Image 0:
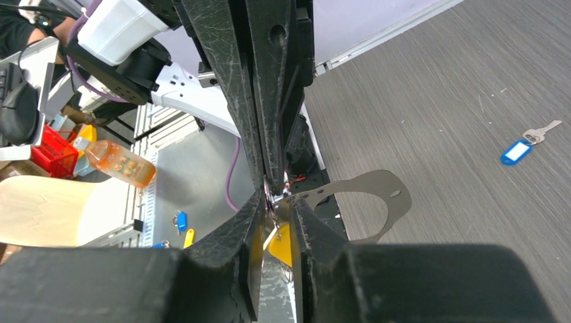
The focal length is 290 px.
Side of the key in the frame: right.
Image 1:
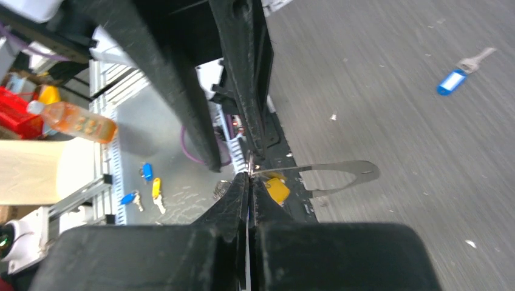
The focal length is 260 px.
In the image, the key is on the right.
